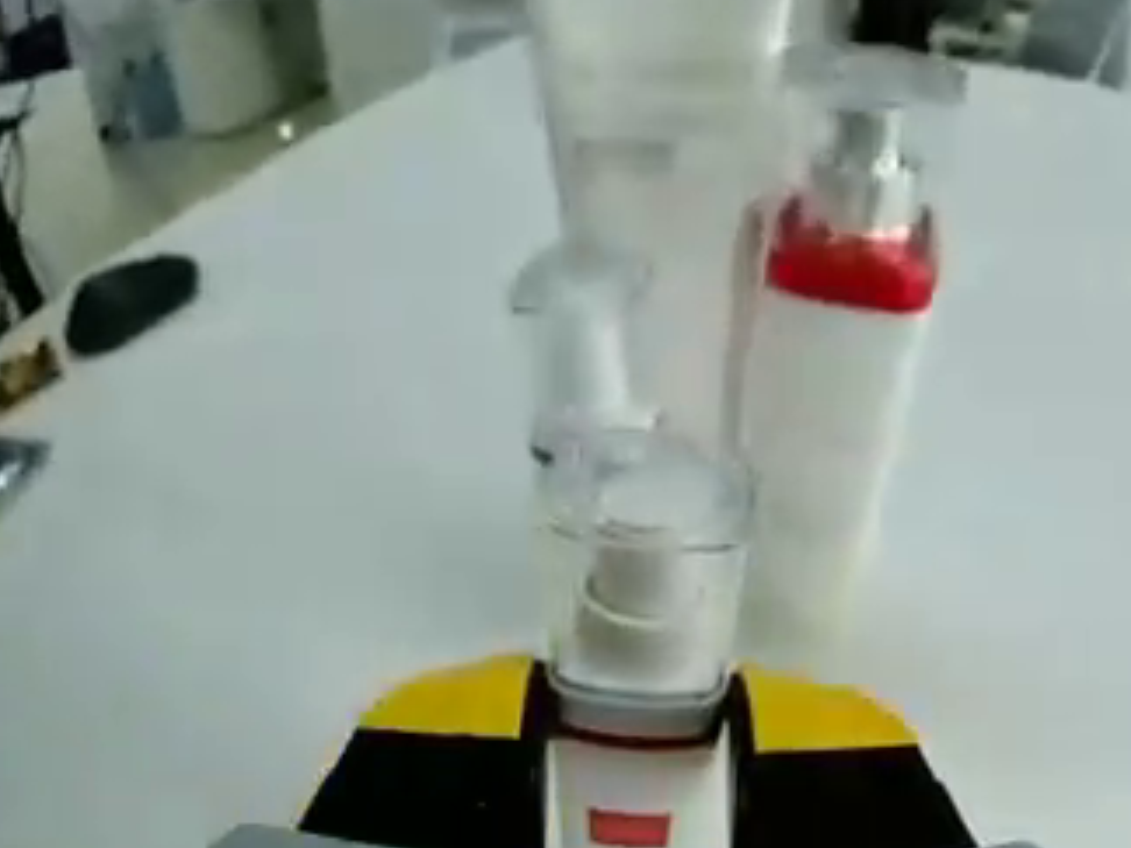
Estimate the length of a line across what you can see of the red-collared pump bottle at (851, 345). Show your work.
Physical span ≈ 3.6 cm
Edges: (753, 330), (915, 355)
Span in the image = √((915 − 753)² + (355 − 330)²) = 164 px
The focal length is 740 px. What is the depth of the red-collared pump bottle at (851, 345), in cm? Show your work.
Distance from the camera = focal length × physical span ÷ span in the image = 740 × 3.6 ÷ 164 = 16.2 cm
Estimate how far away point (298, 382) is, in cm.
33.1
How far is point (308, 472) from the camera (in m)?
0.279
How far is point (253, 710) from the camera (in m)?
0.187
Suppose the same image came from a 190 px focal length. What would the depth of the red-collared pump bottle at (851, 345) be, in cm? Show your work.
Distance from the camera = focal length × physical span ÷ span in the image = 190 × 3.6 ÷ 164 = 4.2 cm
